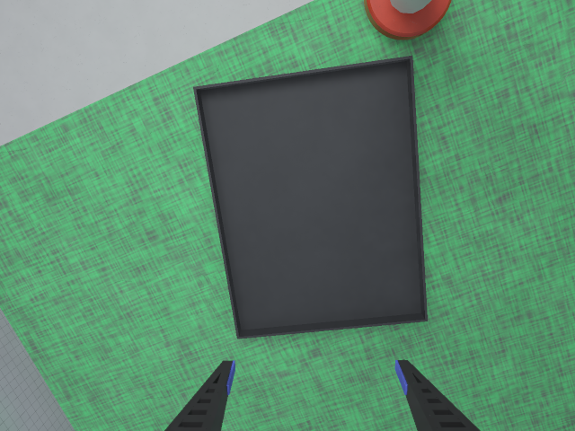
What's the camera's distance to the tray seen at (317, 197)?
A: 48 cm
B: 73 cm
C: 32 cm
D: 109 cm
A
Identify whichever of the point at (477, 28) and the point at (436, 269) lies farther from the camera.
A: the point at (477, 28)
B: the point at (436, 269)
B
closest to cam between the point at (31, 39) and the point at (504, 159)?
A: the point at (31, 39)
B: the point at (504, 159)
B
Has the point at (439, 349) got more than 130 cm of space between it and the camera?
A: Yes
B: No
B
How far back from the lens is the point at (143, 183)?
A: 49 cm
B: 100 cm
A
Let me know the depth of the point at (384, 247).
A: 49 cm
B: 82 cm
A
